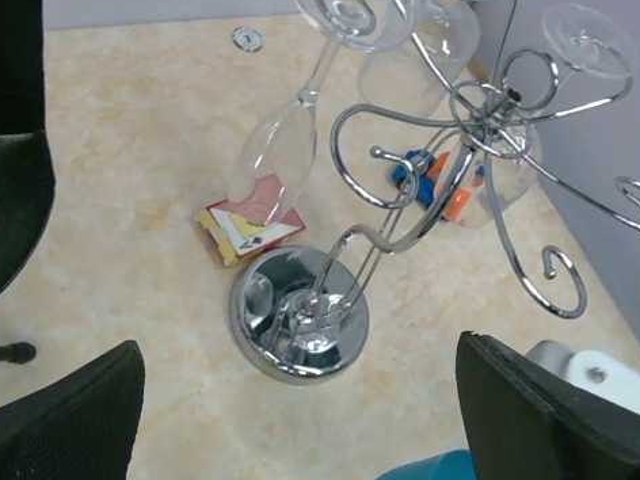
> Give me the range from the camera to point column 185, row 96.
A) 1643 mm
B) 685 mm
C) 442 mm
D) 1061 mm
B
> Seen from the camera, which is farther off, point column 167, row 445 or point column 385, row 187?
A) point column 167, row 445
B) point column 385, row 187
B
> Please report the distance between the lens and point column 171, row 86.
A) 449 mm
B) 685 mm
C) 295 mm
B
